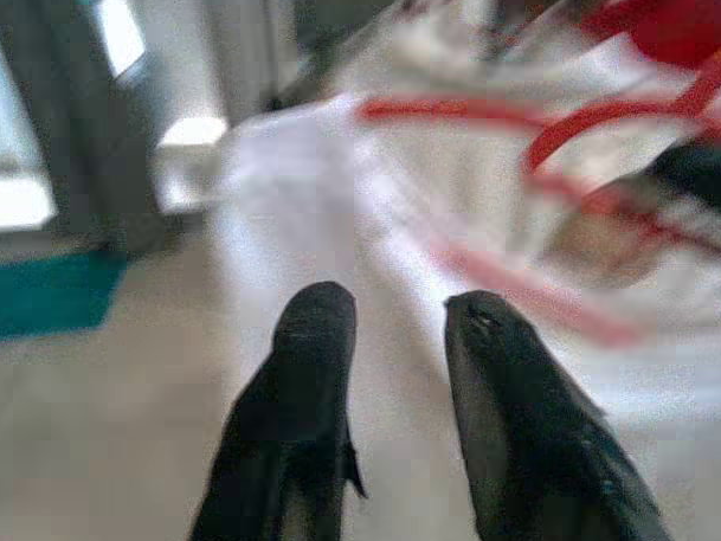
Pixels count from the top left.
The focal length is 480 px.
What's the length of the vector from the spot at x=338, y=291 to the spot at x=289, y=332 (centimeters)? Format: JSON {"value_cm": 2.0}
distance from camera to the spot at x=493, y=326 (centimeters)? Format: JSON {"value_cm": 8.1}
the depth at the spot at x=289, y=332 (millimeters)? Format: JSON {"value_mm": 77}
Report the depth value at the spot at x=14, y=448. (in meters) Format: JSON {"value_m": 0.917}
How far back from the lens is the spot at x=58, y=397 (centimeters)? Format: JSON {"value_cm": 98.7}
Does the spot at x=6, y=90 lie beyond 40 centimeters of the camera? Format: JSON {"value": true}
